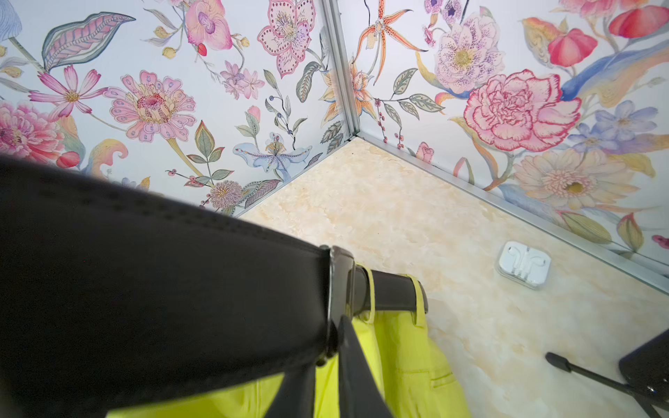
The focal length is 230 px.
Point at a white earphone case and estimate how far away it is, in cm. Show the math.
Position in the image: (525, 264)
Opposite edges: (517, 281), (530, 246)
Span in pixels = √((530 - 517)² + (281 - 246)²) = 37 px
Actual span ≈ 5.9 cm
Distance from the camera = focal length × actual span / span in pixels = 230 × 5.9 / 37 = 36.7 cm
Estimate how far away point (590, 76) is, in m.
0.286
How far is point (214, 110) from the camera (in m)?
0.564
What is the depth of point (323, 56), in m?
0.645
